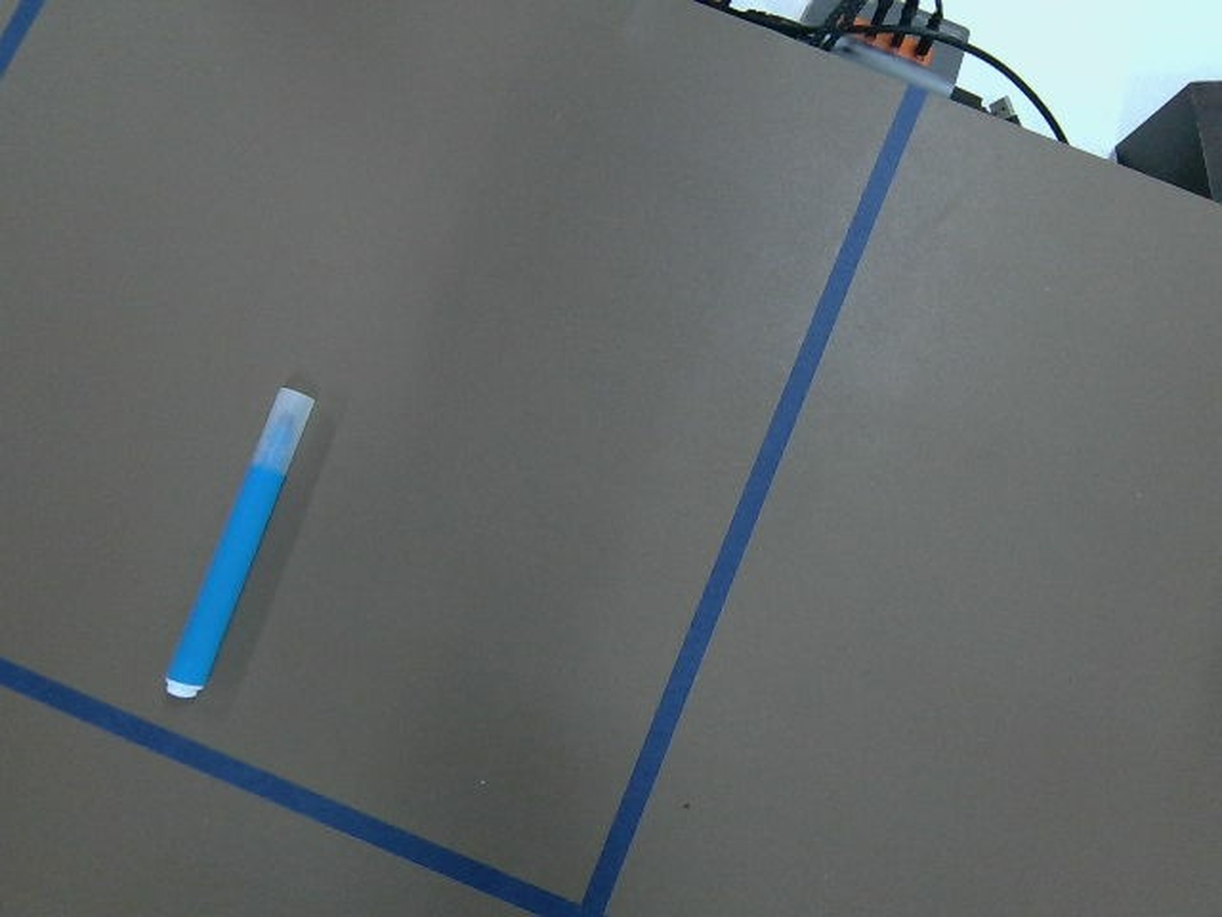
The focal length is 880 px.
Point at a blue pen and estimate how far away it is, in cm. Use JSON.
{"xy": [201, 640], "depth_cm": 36.0}
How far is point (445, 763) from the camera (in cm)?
36.6
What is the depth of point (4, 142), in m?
0.401
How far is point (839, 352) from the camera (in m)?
0.400
